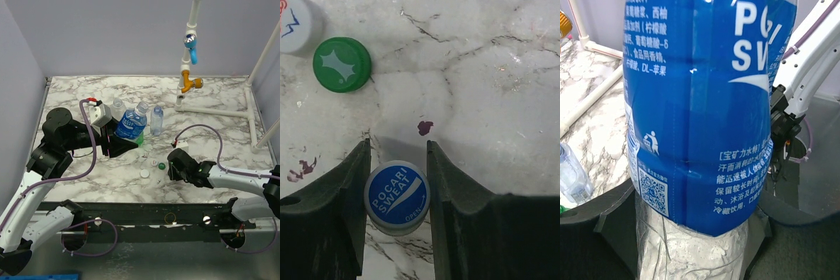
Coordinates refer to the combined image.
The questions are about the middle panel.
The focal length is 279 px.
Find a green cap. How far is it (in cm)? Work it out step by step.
Pixel: (342, 64)
Edges: (312, 65), (371, 65)
Size in pixels = 371 − 312 = 59 px
True size ≈ 3.1 cm
Distance = focal length × true size / size in pixels = 279 × 3.1 / 59 = 14.7 cm
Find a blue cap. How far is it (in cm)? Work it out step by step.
Pixel: (396, 197)
Edges: (397, 160), (397, 235)
Size in pixels = 235 − 160 = 75 px
True size ≈ 3.0 cm
Distance = focal length × true size / size in pixels = 279 × 3.0 / 75 = 11.2 cm
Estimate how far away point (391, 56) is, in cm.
15.3
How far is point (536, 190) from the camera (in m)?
0.157
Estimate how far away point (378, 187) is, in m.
0.114
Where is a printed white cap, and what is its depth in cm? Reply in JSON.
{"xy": [286, 23], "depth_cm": 14.3}
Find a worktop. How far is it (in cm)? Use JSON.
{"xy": [538, 47], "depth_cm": 14.2}
